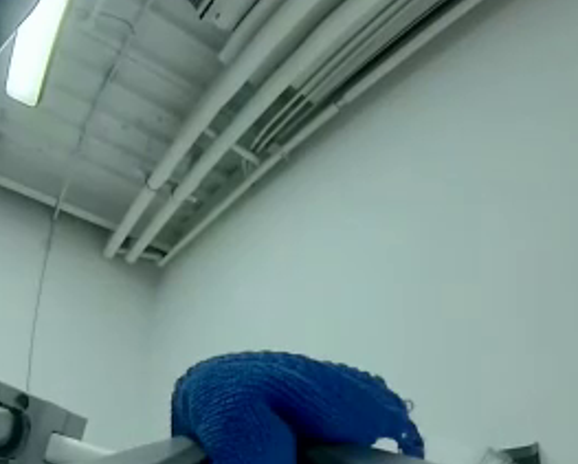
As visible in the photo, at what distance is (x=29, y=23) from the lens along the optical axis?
3.591 ft

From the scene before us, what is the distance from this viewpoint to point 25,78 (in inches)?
50.86

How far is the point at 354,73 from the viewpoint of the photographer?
1.543 meters

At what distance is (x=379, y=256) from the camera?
1.078 m

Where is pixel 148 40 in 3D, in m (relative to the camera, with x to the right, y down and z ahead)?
(-0.716, -1.021, 1.564)

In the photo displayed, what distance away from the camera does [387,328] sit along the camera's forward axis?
93.7cm

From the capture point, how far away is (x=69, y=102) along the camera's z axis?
5.780 feet

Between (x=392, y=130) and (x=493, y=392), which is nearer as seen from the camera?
(x=493, y=392)

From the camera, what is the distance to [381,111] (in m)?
1.365

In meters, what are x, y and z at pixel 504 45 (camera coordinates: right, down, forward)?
(0.750, -0.666, 1.001)

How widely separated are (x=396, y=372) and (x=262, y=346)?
0.639 m

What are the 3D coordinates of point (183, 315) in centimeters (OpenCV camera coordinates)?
(-67.9, 53.1, 202.3)

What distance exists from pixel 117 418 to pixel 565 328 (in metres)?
2.389

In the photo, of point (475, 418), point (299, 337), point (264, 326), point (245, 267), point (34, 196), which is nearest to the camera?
point (475, 418)

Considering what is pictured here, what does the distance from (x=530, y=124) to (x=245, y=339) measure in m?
1.337

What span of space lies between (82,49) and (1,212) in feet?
4.475

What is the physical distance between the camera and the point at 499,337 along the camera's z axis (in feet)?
2.265

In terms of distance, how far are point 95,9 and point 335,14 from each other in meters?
1.003

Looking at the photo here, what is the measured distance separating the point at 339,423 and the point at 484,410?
0.787 metres

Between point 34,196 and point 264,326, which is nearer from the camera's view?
point 264,326

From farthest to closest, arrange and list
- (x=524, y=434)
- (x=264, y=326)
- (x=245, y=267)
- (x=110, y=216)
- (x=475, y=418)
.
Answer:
(x=110, y=216) > (x=245, y=267) > (x=264, y=326) > (x=475, y=418) > (x=524, y=434)

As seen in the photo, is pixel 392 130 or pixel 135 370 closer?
pixel 392 130

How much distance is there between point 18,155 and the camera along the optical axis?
1988mm
